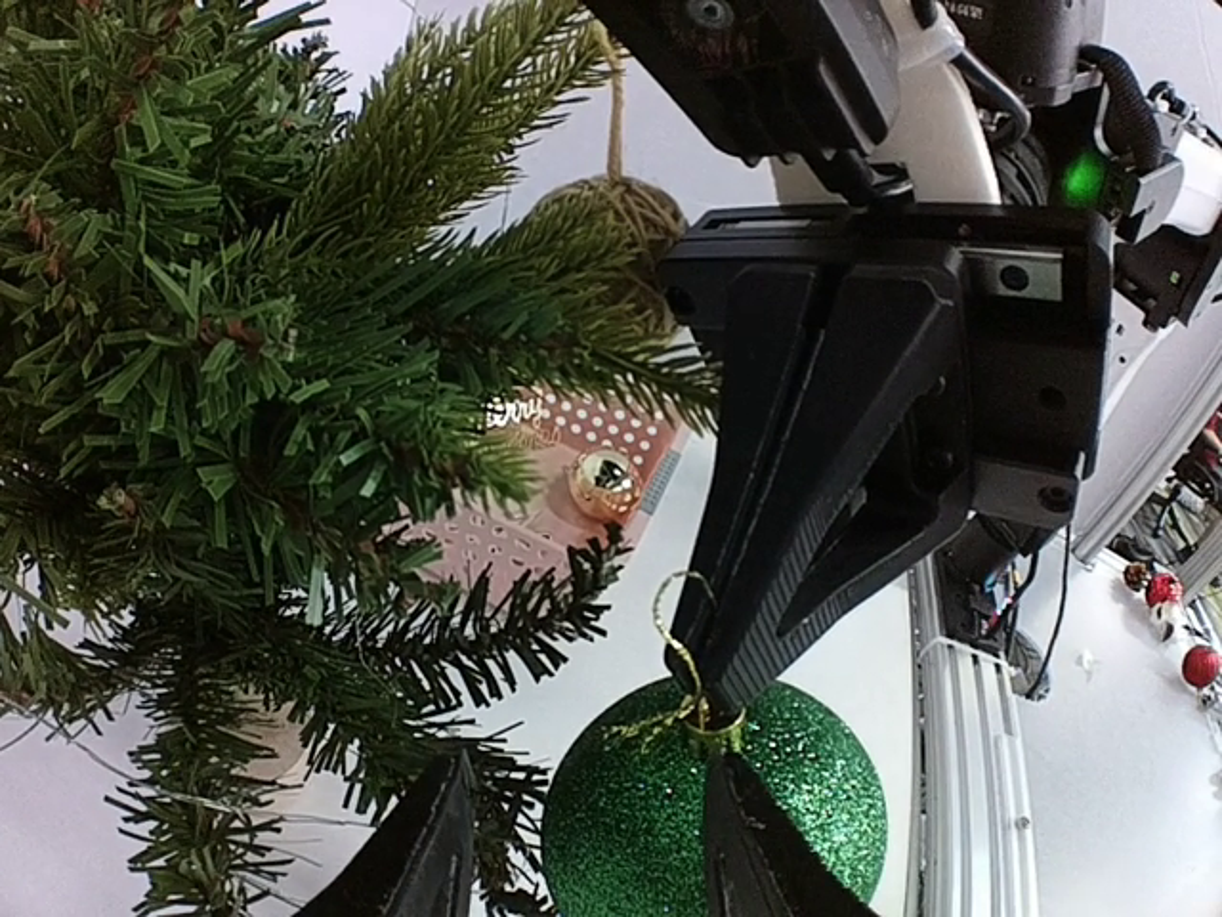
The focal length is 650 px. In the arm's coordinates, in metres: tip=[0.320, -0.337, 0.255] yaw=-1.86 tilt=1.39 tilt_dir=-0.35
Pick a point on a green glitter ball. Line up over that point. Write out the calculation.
Green glitter ball: at (625, 801)
Going straight down, the gripper lands at: (558, 826)
Error right in the picture ≈ 0.010 m
Error up in the picture ≈ 0.003 m
Picture right, in the arm's axes = (cos(yaw), sin(yaw)) = (cos(-1.86), sin(-1.86)) = (-0.285, -0.958)
Picture up, in the arm's axes = (-sin(yaw), cos(yaw)) = (0.958, -0.285)
Move = error right × picture right + error up × picture up = 0.010 × (-0.285, -0.958) + 0.003 × (0.958, -0.285) = (0.000, -0.010) m
Goal = tip + move = (0.320, -0.337) + (0.000, -0.010) = (0.320, -0.347) m
Distance to move = √(0.000² + (-0.010)²) = 0.010 m
Lined up to begin with (within 0.02 m)? 0.010 < 0.02, so yes
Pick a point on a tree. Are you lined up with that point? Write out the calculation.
Tree: at (260, 339)
Going straight down, the gripper lands at: (558, 826)
Error right in the picture ≈ -0.058 m
Error up in the picture ≈ 0.021 m
Picture right, in the arm's axes = (cos(yaw), sin(yaw)) = (cos(-1.86), sin(-1.86)) = (-0.285, -0.958)
Picture up, in the arm's axes = (-sin(yaw), cos(yaw)) = (0.958, -0.285)
Move = error right × picture right + error up × picture up = -0.058 × (-0.285, -0.958) + 0.021 × (0.958, -0.285) = (0.037, 0.050) m
Goal = tip + move = (0.320, -0.337) + (0.037, 0.050) = (0.357, -0.287) m
Distance to move = √(0.037² + 0.050²) = 0.062 m
Lined up (within 0.02 m)? 0.062 ≥ 0.02, so no
